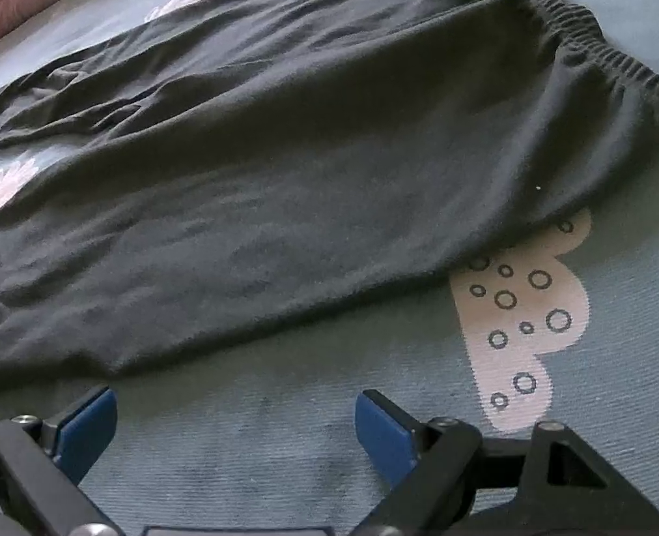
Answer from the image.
The blue bedspread at [646, 358] closer than 10 cm to the lens?
Answer: No.
What distance is pixel [392, 409] from the camera at?
Answer: Around 12.0 cm.
So how far away from us is pixel [457, 402] in this picture?
Answer: Around 15.9 cm.
